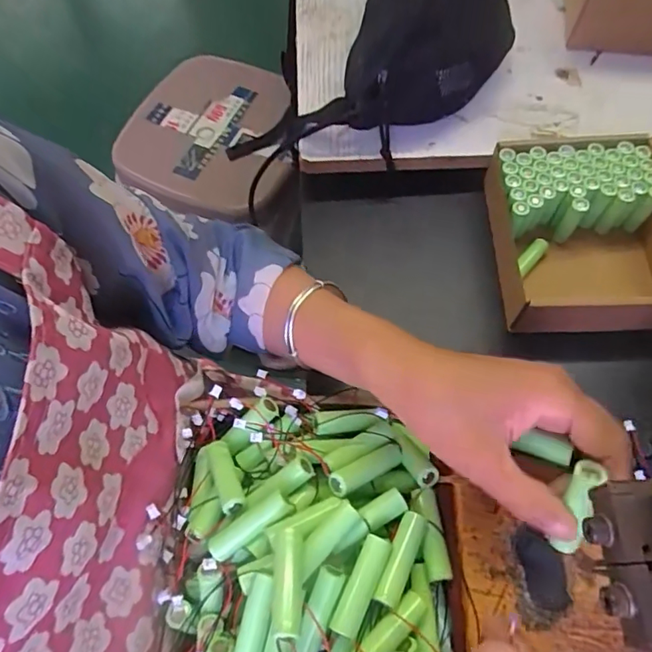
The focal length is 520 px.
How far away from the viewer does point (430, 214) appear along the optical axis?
50.1 centimetres

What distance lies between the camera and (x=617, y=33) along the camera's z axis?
0.522 metres

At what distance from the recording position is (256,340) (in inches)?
14.36

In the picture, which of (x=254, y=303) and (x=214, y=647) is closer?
(x=214, y=647)

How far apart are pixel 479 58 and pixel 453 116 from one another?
0.060 meters

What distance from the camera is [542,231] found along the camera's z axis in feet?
1.531

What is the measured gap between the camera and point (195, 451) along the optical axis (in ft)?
1.099

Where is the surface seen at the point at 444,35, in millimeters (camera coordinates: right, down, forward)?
(100, -244, 439)

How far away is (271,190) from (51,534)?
2.329 ft

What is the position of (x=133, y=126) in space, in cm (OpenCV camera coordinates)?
(-31.9, -33.0, 86.3)

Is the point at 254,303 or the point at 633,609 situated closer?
the point at 633,609

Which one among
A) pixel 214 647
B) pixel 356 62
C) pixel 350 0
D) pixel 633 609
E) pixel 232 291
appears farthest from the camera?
pixel 350 0

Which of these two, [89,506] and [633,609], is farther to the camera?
[89,506]

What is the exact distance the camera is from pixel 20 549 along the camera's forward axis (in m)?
0.201

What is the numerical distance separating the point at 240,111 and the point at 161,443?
69.6 centimetres

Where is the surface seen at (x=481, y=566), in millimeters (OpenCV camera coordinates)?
(81, 126, 273)

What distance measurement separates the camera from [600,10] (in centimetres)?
49.1

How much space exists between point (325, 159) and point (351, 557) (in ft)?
1.093

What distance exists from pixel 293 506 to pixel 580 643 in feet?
0.516

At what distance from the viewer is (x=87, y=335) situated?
0.240 m

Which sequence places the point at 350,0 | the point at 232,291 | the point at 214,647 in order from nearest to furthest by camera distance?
the point at 214,647 < the point at 232,291 < the point at 350,0

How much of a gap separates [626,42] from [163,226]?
509 mm

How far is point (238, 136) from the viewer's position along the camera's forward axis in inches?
32.93
